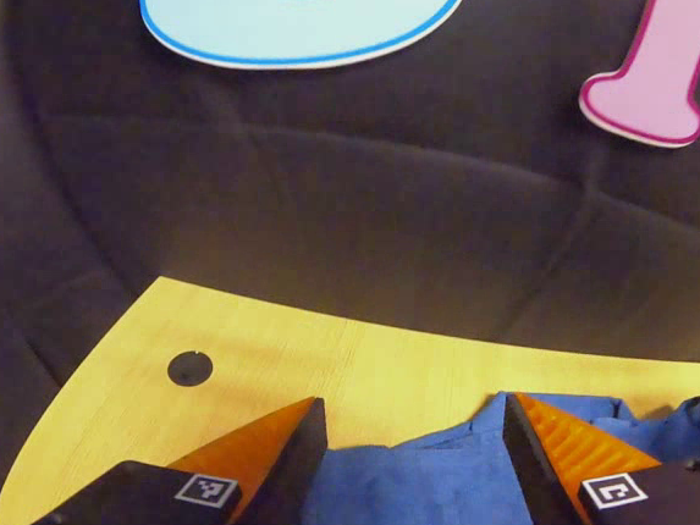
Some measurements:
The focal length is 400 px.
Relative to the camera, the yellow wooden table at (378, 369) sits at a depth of 42.8 cm.
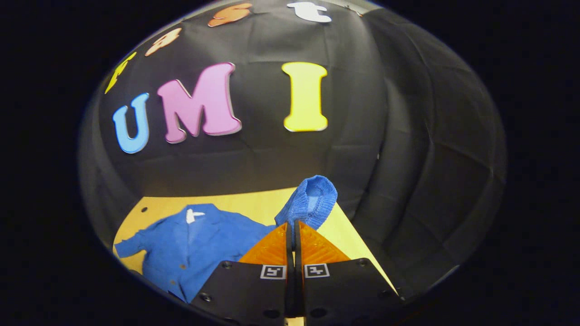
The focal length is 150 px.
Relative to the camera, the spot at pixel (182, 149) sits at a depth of 48.2 cm.
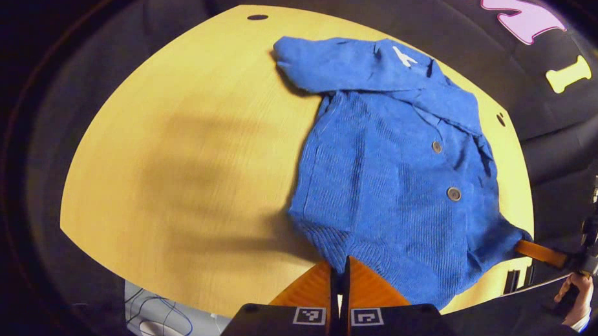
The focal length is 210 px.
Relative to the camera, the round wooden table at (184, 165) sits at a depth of 22.3 cm.
